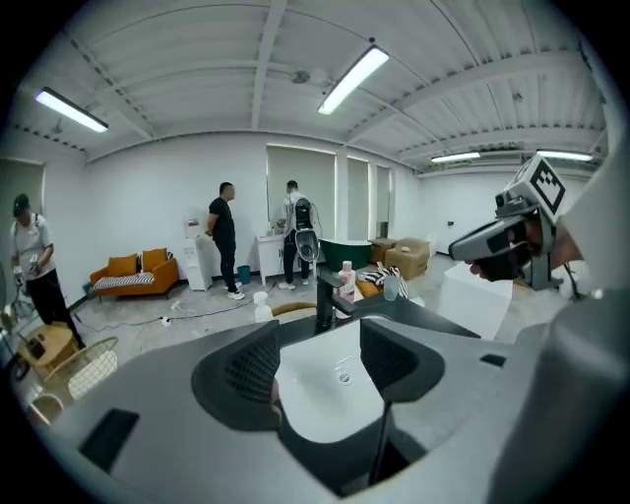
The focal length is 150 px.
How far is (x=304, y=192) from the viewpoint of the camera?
2.823m

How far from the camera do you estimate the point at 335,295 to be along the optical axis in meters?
0.462

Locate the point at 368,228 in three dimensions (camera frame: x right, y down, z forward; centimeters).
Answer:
(132.5, -54.6, 369.9)

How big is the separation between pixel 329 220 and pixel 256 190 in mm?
1593

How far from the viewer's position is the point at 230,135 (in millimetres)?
1960

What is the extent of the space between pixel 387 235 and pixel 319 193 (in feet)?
7.811

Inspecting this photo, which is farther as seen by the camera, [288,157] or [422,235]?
[422,235]

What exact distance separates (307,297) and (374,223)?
266.0 centimetres

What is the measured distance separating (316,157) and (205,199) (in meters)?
2.247

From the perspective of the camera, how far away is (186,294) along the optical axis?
1.754m

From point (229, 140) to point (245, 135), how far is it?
0.289 m

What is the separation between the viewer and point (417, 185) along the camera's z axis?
4141 mm

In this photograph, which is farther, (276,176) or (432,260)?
(432,260)

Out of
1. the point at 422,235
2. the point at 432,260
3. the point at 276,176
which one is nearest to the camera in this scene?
the point at 276,176

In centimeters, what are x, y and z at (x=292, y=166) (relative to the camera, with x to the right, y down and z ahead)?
(-47.1, -160.0, 261.4)

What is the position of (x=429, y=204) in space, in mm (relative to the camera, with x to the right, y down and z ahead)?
(3617, -1476, 4006)

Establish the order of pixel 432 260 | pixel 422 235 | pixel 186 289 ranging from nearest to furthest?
pixel 186 289 < pixel 432 260 < pixel 422 235

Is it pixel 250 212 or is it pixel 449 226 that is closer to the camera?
pixel 250 212

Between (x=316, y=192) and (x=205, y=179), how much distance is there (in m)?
2.065

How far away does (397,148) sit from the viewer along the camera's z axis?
297.5 cm

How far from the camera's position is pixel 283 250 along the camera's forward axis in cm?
208.0

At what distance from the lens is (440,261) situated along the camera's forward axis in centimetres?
335.1

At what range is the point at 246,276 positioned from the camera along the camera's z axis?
7.328ft
